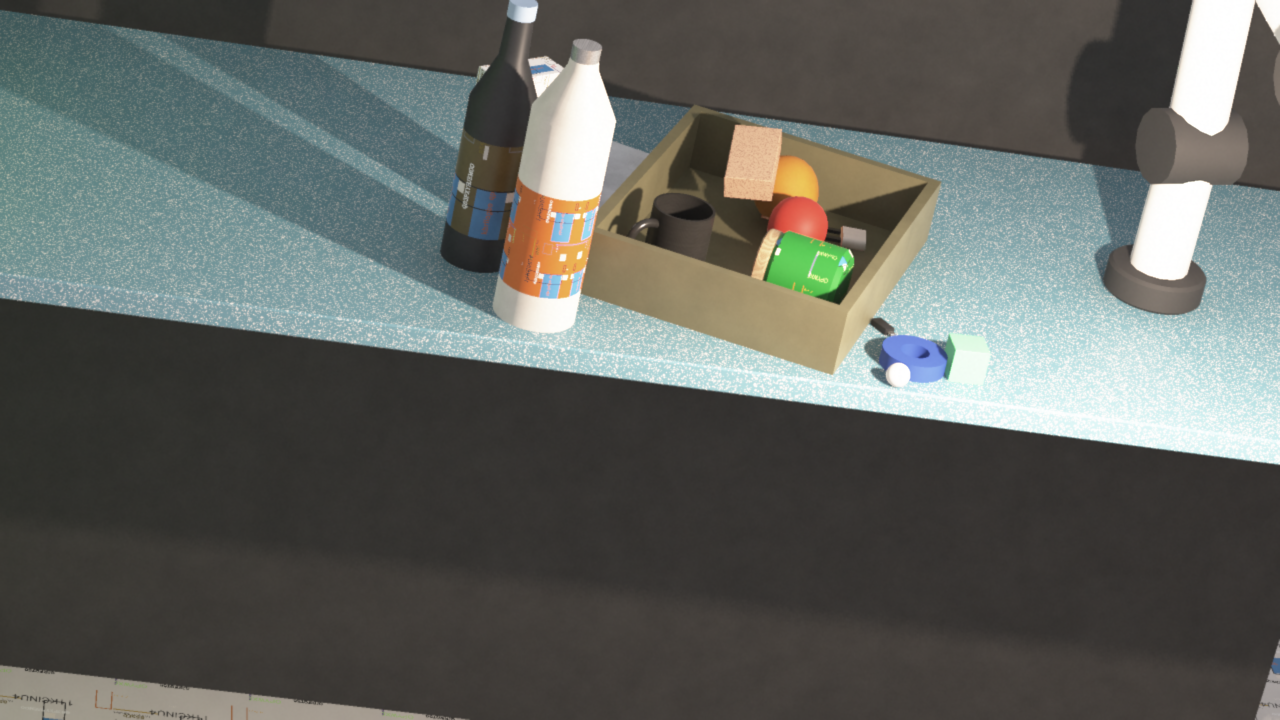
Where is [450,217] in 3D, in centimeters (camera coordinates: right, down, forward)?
(-20.2, -15.2, 433.1)

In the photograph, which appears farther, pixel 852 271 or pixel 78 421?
pixel 78 421

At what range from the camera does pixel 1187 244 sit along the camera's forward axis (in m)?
4.564

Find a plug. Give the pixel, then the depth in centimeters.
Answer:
[883,326], 439.2 centimeters

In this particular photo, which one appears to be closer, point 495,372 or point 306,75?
point 306,75

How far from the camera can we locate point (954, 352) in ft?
14.139

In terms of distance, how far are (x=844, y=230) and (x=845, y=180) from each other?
0.248ft

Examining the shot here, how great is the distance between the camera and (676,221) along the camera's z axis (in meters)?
4.349

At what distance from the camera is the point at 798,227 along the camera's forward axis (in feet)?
14.656

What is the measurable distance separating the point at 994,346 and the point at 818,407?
72.8 centimetres

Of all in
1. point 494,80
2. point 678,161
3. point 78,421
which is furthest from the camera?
point 78,421

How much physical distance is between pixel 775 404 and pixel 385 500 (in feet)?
1.669

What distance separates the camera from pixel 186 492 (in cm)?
510.9

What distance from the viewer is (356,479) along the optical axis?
16.798 feet

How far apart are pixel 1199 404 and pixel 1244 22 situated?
16.87 inches

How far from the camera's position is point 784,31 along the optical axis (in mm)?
4876

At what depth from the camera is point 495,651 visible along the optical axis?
5258 mm

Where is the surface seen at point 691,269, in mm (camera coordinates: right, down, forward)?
(54, -96, 4287)
